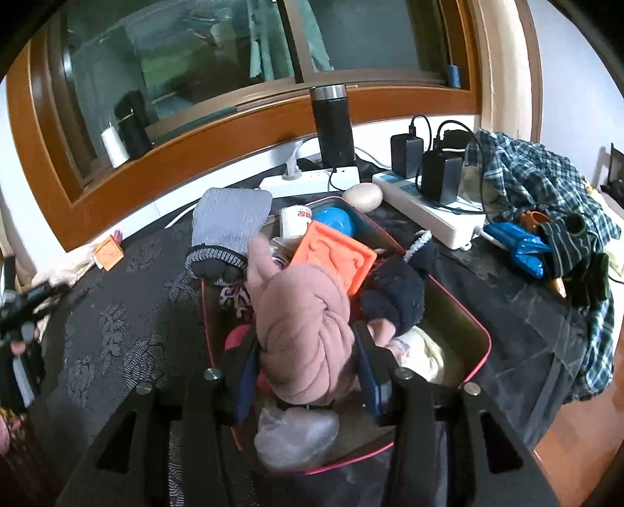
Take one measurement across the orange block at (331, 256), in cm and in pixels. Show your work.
Physical span: about 5.2 cm
Endpoints: (302, 240), (366, 275)
Apparent span = sqrt((366 - 302)^2 + (275 - 240)^2) = 73 px
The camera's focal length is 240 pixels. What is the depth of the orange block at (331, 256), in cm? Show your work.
Distance = focal length * physical span / apparent span = 240 * 5.2 / 73 = 17.1 cm
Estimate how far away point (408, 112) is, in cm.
61.6
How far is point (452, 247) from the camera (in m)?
0.256
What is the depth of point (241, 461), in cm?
13.8
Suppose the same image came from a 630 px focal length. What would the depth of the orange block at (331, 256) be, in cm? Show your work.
Distance = focal length * physical span / apparent span = 630 * 5.2 / 73 = 44.9 cm
